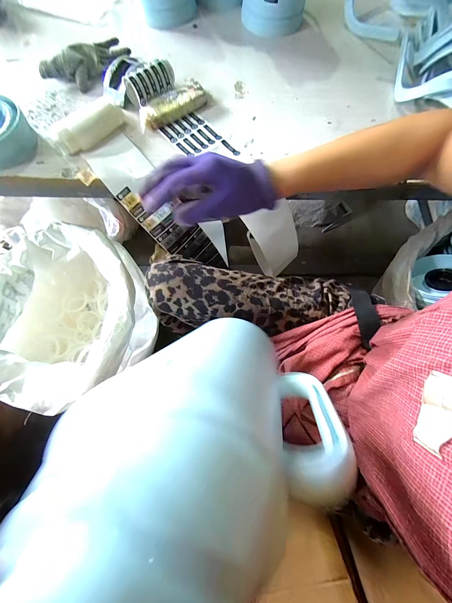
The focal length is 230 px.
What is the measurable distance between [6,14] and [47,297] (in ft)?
2.461

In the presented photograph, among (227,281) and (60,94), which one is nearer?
(227,281)

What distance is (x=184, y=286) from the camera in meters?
0.416

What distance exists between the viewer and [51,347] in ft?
1.903

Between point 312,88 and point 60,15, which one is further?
point 60,15

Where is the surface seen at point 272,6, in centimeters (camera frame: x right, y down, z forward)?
(10.3, -65.7, 51.6)

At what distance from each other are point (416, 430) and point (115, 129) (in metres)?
0.682

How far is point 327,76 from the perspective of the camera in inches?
21.26

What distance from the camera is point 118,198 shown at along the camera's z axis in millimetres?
475

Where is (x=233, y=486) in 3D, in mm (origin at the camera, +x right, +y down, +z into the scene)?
(4, 89, 111)

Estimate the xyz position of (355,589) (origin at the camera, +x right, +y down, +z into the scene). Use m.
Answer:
(0.283, 0.630, 0.507)

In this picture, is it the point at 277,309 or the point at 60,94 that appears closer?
the point at 277,309

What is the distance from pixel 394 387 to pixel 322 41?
0.860 metres

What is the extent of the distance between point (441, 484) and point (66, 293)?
734 mm

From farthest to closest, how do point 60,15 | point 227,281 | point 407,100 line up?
point 60,15 > point 407,100 > point 227,281

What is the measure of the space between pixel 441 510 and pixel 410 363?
0.102 m

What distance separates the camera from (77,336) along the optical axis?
60.6 cm

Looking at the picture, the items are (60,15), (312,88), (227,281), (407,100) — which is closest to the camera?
(227,281)

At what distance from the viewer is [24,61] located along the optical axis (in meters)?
0.544

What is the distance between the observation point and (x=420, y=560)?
0.174m

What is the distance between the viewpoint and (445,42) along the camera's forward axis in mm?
465

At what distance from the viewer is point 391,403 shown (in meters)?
0.236

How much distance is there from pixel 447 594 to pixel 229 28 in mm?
1001
